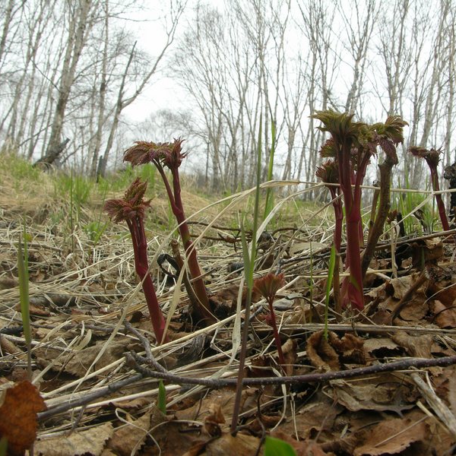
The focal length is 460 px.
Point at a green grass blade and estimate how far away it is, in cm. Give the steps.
Pixel: (25, 295)
Opposite edges: (23, 234), (30, 374)
Size in the image = sqrt((30 - 23)**2 + (374 - 234)**2) = 140 px
True size ~ 7.9 cm
Depth = focal length * true size / size in the image = 460 * 7.9 / 140 = 26.0 cm
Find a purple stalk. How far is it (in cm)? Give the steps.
Pixel: (139, 245)
Opposite edges: (127, 190), (160, 343)
Size in the image = sqrt((160 - 127)**2 + (343 - 190)**2) = 157 px
True size ~ 13.8 cm
Depth = focal length * true size / size in the image = 460 * 13.8 / 157 = 40.4 cm
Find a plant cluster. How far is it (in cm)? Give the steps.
Pixel: (137, 232)
Opposite edges: (144, 141), (160, 342)
Size in the image = sqrt((160 - 144)**2 + (342 - 141)**2) = 202 px
True size ~ 18.2 cm
Depth = focal length * true size / size in the image = 460 * 18.2 / 202 = 41.4 cm
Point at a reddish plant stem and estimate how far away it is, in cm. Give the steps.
Pixel: (352, 227)
Opposite edges: (346, 142), (356, 308)
Size in the image = sqrt((356 - 346)**2 + (308 - 142)**2) = 166 px
True size ~ 13.8 cm
Depth = focal length * true size / size in the image = 460 * 13.8 / 166 = 38.2 cm
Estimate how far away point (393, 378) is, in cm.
31.2
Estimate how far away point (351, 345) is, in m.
0.34
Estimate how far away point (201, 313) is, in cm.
44.9
